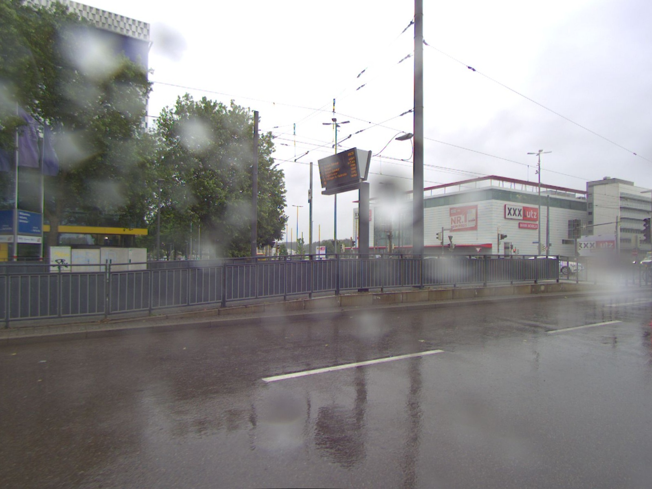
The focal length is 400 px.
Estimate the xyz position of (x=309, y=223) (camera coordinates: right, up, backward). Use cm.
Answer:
(-40, 46, -932)

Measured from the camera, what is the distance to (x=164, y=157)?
126 feet

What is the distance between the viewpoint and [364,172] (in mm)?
10485

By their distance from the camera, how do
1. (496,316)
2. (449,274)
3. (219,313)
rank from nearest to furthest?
1. (219,313)
2. (449,274)
3. (496,316)

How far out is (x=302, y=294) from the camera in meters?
9.07

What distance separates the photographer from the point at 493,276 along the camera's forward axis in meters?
13.3

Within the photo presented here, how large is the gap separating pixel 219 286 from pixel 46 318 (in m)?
2.99

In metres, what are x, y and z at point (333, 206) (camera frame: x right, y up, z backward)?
(0.68, 3.52, -38.79)

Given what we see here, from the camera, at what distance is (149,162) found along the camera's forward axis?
31.6 meters

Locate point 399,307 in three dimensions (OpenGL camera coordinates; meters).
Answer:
(1.79, -1.48, -9.97)

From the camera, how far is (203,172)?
119 feet

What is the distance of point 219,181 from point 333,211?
11.4 meters

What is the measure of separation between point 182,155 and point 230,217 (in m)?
7.38

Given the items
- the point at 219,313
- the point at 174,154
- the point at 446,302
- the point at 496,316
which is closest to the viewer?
the point at 219,313

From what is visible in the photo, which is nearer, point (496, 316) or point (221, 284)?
point (221, 284)

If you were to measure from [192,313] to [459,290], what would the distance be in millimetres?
7903

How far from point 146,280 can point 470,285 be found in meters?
9.19

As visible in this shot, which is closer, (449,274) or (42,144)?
(449,274)

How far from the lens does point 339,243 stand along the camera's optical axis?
43.7 m

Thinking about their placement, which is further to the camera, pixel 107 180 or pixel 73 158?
pixel 73 158

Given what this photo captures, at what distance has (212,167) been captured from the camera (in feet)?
124

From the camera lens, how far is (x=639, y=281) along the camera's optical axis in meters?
21.0

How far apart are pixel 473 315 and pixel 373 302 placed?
4.34 meters
